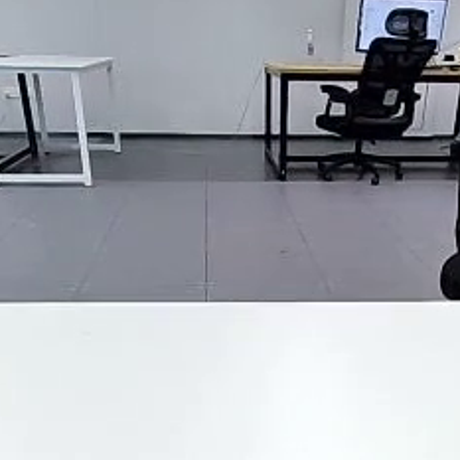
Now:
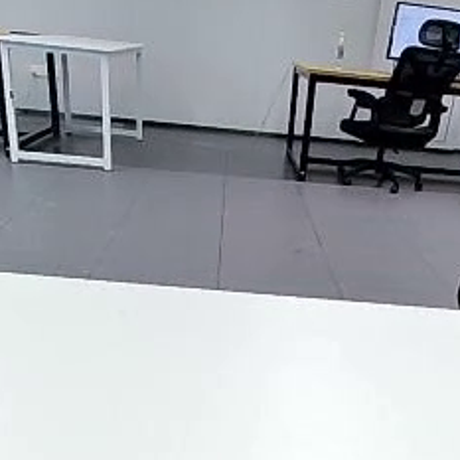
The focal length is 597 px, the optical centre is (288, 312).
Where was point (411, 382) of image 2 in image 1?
[367, 376]
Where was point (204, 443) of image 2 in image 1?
[166, 453]
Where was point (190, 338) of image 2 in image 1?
[154, 352]
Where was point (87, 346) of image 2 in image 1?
[54, 369]
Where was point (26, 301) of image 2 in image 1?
out of view
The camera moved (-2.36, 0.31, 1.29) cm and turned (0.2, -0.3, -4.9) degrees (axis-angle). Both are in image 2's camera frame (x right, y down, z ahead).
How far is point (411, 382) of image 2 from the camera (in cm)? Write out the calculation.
Same point in image 1: (367, 376)
Lens distortion: small
With the camera's turn undone = (367, 376) rotated by (-0.2, 0.3, 4.9) degrees = (364, 385)
Parallax in x = 364 − 411 = -47 px
Pixels from centre = 364 − 288 = 76 px
Depth = (focal length × move right − pixels from centre × move ahead) ÷ parallax = (597 × (-2.36) − 76 × 1.29) ÷ (-47) = (-1408.92 − 98.04) ÷ (-47) = -1506.96 ÷ (-47) = 32.1 cm
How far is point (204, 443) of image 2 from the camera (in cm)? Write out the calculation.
Same point in image 1: (166, 453)
Lens distortion: small
With the camera's turn undone = (166, 453) rotated by (-0.2, 0.3, 4.9) degrees = (157, 444)
Parallax in x = 157 − 204 = -47 px
Pixels from centre = 157 − 288 = -131 px
Depth = (focal length × move right − pixels from centre × move ahead) ÷ parallax = (597 × (-2.36) − (-131) × 1.29) ÷ (-47) = (-1408.92 − (-168.99)) ÷ (-47) = -1239.93 ÷ (-47) = 26.4 cm
